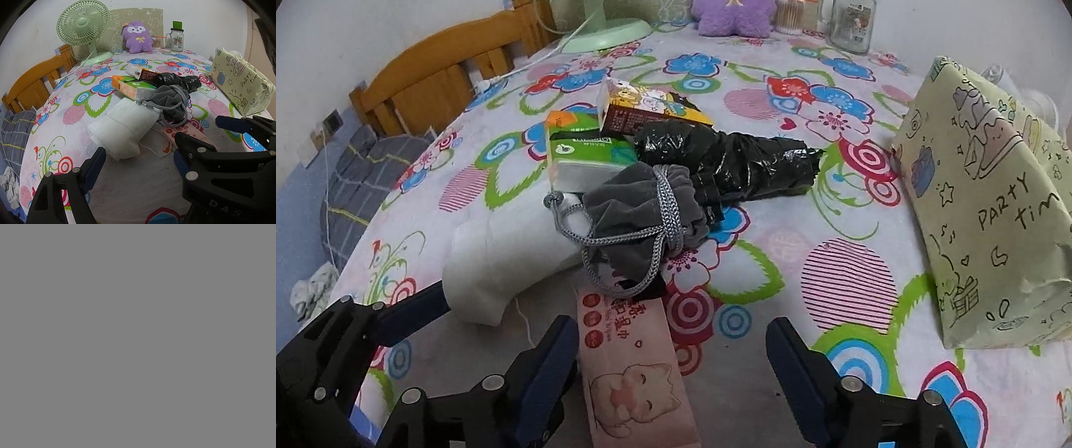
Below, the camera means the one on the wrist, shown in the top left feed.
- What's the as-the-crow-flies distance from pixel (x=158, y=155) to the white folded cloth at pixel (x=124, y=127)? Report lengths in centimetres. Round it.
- 5 centimetres.
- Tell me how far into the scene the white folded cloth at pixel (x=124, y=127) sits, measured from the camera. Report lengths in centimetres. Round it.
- 12 centimetres.
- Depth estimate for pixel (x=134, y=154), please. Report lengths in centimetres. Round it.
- 11 centimetres.
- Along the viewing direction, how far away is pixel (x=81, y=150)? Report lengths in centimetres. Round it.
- 13 centimetres.
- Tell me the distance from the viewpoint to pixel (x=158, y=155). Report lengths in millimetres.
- 123 millimetres.
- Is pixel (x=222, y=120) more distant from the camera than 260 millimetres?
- Nope.
